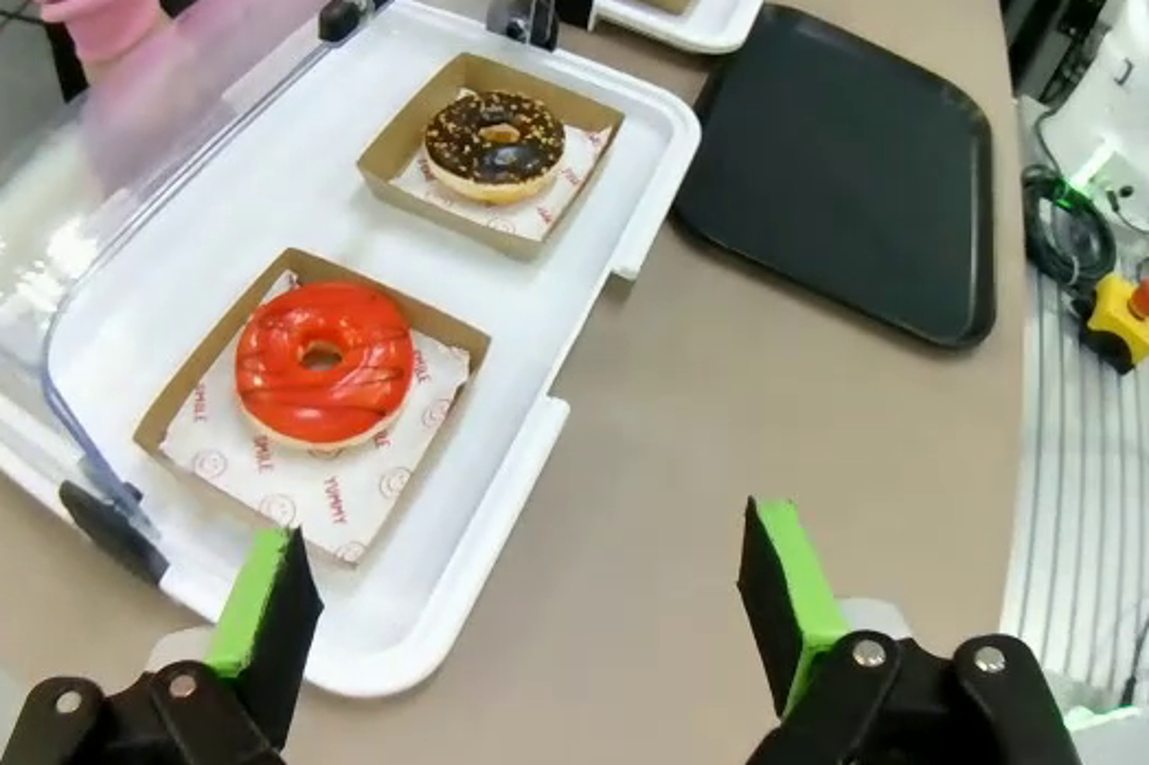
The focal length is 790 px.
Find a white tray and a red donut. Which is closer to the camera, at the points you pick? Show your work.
White tray: at (718, 20), depth ≈ 64.9 cm
Red donut: at (323, 364), depth ≈ 40.2 cm
Compare the depths: 40.2 < 64.9
Closer to the camera: red donut
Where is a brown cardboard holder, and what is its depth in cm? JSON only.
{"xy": [391, 150], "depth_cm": 50.5}
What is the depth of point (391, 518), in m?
0.384
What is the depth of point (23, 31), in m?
1.803
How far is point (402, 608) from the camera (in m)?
0.358
